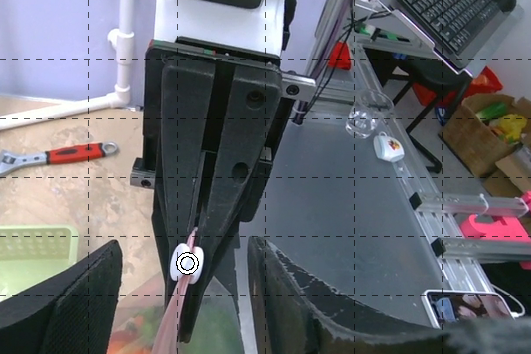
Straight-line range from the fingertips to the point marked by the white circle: 0.015 metres.
